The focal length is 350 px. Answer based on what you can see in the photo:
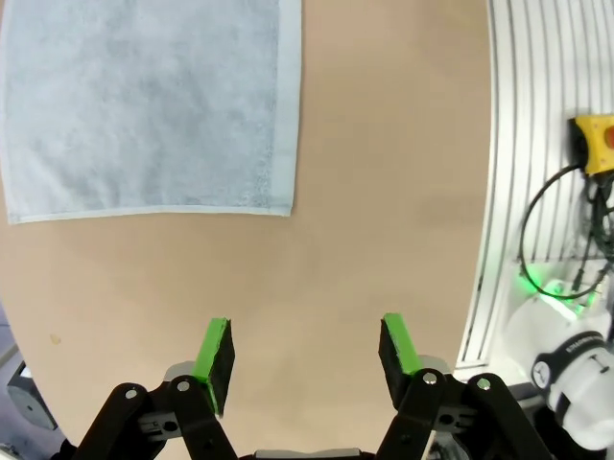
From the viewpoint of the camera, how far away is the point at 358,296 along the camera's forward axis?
1.047ft

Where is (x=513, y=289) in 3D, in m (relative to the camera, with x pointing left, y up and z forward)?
(-0.317, -0.079, 0.460)

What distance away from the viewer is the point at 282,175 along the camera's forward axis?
0.286 m

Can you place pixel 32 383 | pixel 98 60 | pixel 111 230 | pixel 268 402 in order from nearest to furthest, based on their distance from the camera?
1. pixel 98 60
2. pixel 111 230
3. pixel 268 402
4. pixel 32 383

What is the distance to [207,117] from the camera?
10.68 inches

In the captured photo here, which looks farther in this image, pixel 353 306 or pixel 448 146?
pixel 353 306

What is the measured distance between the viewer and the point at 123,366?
36.3 cm

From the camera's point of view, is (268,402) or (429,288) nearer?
(429,288)

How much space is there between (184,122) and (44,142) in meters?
0.166

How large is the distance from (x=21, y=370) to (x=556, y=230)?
207.4 cm

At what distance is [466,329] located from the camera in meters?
0.487

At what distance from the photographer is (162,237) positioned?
0.307 meters

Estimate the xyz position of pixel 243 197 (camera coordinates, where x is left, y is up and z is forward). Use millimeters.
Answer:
(53, 34, 293)

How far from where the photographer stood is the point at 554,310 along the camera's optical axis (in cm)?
40.3

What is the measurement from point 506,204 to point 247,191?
35.3cm

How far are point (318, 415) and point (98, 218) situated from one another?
1.059 ft

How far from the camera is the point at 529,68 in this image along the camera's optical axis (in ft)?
1.187
